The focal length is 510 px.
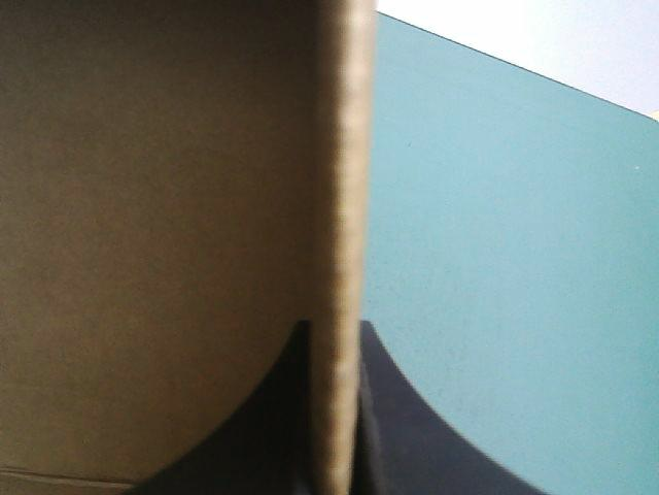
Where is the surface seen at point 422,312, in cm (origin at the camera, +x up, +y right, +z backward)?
(-7.5, 7.9, -42.7)

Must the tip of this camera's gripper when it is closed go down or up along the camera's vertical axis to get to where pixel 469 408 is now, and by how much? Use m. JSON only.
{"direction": "down", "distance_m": 0.116}

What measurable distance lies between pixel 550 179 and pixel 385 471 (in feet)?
1.65

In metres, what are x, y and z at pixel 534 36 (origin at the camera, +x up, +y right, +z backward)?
(0.207, 0.229, -0.569)

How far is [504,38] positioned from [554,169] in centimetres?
15.6

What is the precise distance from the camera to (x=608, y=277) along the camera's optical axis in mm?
489

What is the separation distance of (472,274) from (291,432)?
401mm

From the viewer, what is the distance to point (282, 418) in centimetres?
7.8

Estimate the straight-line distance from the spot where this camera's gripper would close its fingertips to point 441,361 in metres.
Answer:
0.32

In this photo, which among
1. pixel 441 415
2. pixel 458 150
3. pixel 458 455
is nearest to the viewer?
pixel 458 455

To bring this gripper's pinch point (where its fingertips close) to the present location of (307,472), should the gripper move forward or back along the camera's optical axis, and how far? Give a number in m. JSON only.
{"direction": "back", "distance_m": 0.057}

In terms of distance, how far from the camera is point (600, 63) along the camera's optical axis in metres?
0.58

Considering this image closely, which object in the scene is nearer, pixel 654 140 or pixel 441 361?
pixel 441 361

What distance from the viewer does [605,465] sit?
1.386ft

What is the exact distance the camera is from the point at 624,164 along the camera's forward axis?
54.6 centimetres

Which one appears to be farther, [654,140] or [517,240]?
[654,140]

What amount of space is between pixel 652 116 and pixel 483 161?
239 mm

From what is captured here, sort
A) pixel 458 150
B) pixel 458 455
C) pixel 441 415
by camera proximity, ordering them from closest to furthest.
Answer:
pixel 458 455 < pixel 441 415 < pixel 458 150

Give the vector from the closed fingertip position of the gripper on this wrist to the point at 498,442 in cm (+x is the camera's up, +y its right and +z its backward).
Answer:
(-14.1, 13.3, -28.4)

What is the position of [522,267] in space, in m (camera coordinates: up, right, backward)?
(-0.040, 0.178, -0.468)

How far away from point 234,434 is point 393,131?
1.423 ft

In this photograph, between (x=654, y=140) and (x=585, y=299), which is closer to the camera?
(x=585, y=299)

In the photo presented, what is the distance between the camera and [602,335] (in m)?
0.47

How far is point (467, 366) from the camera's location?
1.383 feet

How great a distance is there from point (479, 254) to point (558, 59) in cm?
26.4

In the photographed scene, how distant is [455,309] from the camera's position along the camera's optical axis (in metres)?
0.44

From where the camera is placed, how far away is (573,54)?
576 millimetres
